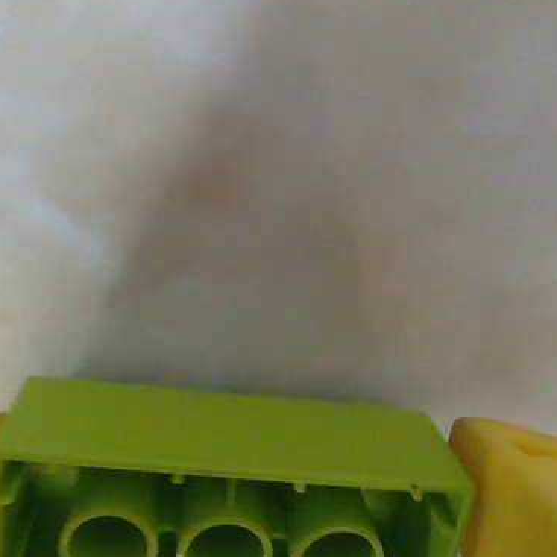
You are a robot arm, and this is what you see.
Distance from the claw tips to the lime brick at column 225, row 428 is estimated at 1.2 cm.
